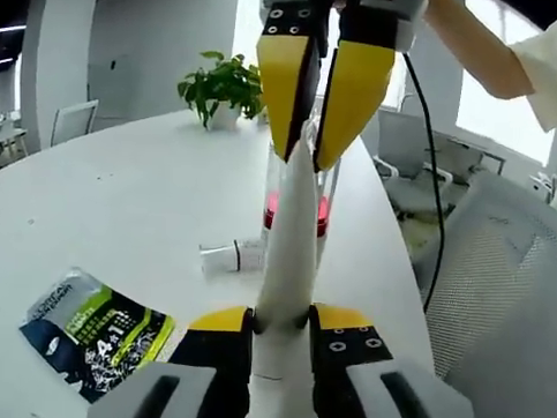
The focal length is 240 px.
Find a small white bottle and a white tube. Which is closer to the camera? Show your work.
Small white bottle: pixel (230, 256), depth ≈ 25.1 cm
White tube: pixel (288, 247), depth ≈ 8.1 cm
Comparison: 8.1 < 25.1
Closer: white tube
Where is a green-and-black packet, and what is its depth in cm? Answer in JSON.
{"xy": [93, 328], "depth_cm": 14.9}
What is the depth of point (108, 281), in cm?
21.0
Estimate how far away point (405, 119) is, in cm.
152.8
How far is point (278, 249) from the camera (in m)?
0.08
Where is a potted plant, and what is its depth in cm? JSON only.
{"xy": [219, 90], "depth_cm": 85.1}
